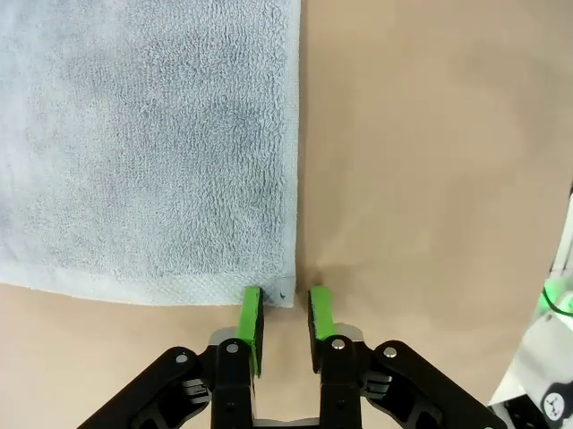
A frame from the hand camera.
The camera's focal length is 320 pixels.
1. i need the depth for the spot at pixel (x=152, y=354)
A: 374 millimetres B: 174 millimetres
B
2. i need the depth for the spot at pixel (x=278, y=203)
A: 140 millimetres B: 260 millimetres C: 906 millimetres D: 486 millimetres
A
3. i need the depth for the spot at pixel (x=167, y=291)
A: 157 millimetres B: 296 millimetres
A
4. i need the depth for the spot at pixel (x=362, y=301)
A: 158 millimetres B: 95 millimetres C: 436 millimetres D: 262 millimetres
A
5. i need the depth for the spot at pixel (x=207, y=365)
A: 102 millimetres B: 222 millimetres
A
6. i need the depth for the spot at pixel (x=493, y=224)
A: 142 millimetres B: 304 millimetres
A
7. Estimate how far the spot at pixel (x=152, y=354) lies from the spot at pixel (x=315, y=212) in the physical scene.
A: 130 millimetres B: 74 millimetres
A
